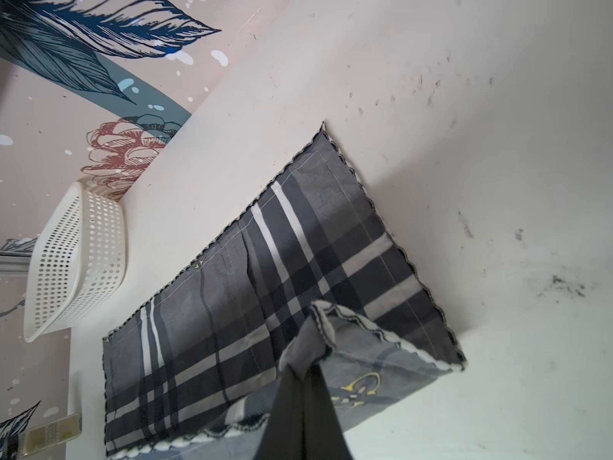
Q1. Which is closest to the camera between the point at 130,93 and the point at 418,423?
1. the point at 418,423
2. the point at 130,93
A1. 1

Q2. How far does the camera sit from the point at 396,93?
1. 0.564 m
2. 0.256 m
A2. 2

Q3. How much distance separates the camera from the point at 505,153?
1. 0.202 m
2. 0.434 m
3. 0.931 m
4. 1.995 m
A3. 1

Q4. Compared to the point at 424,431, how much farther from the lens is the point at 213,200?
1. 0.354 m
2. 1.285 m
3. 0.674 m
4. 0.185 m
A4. 4

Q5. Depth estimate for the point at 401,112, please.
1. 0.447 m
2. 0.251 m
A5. 2

